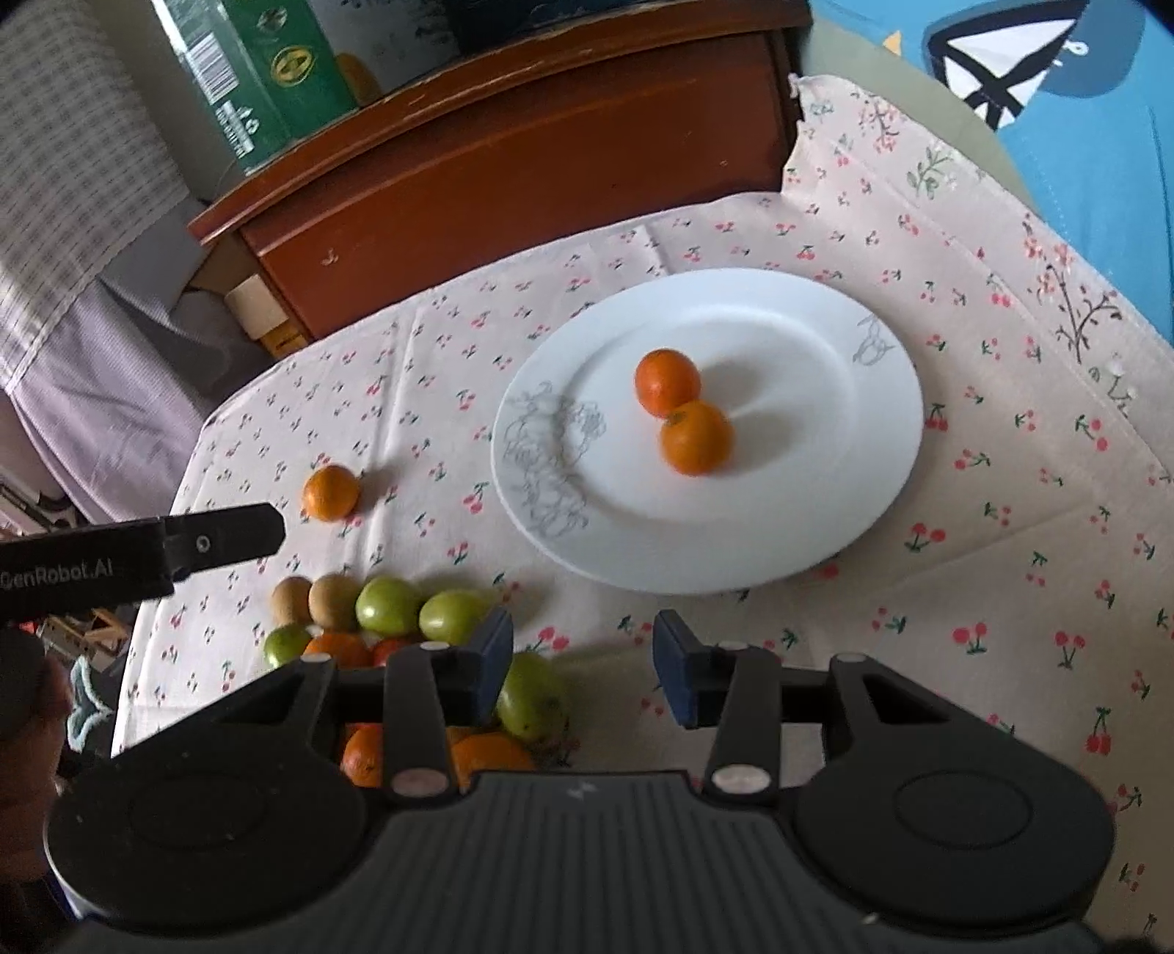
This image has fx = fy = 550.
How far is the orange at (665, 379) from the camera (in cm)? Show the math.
True size ≈ 2.9 cm
Edge pixels: (638, 396), (693, 364)
Size in pixels = √((693 − 638)² + (396 − 364)²) = 64 px
Distance = focal length × true size / size in pixels = 550 × 2.9 / 64 = 24.9 cm
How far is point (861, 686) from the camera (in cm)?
7.4
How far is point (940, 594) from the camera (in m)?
0.17
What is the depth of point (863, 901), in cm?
3.5
